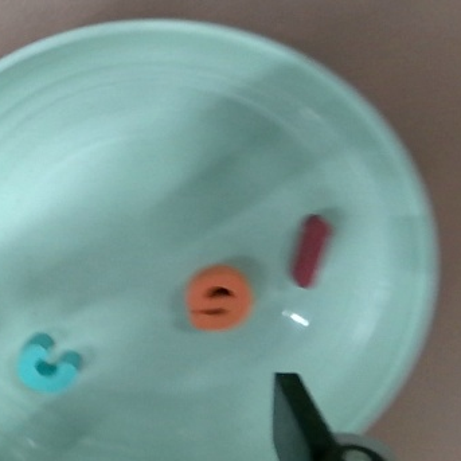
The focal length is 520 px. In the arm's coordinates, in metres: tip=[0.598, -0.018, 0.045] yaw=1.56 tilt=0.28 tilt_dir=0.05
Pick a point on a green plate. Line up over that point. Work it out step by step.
Green plate: at (118, 159)
Going straight down, the gripper lands at: (128, 305)
Gap right in the picture: about -0.001 m
Gap up in the picture: about 0.060 m
Picture right, in the arm's axes = (cos(yaw), sin(yaw)) = (cos(1.56), sin(1.56)) = (0.011, 1.000)
Picture up, in the arm's axes = (-sin(yaw), cos(yaw)) = (-1.000, 0.011)
Move = gap right * picture right + gap up * picture up = -0.001 * (0.011, 1.000) + 0.060 * (-1.000, 0.011) = (-0.060, 0.000) m
Target = tip + move = (0.598, -0.018) + (-0.060, 0.000) = (0.538, -0.018) m
Length of the move = sqrt((-0.060)^2 + 0.000^2) = 0.060 m
Lined up before the move (within 0.02 m)? 0.060 >= 0.02, so no
